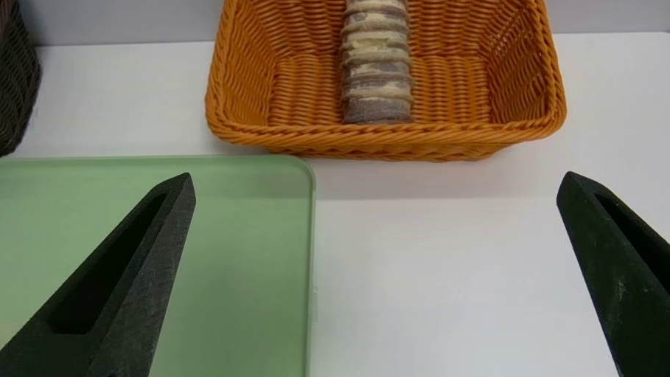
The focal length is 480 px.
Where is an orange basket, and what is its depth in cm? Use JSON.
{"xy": [488, 92], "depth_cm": 48.4}
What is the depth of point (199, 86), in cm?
52.8
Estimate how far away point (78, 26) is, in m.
0.54
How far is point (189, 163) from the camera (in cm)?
47.5
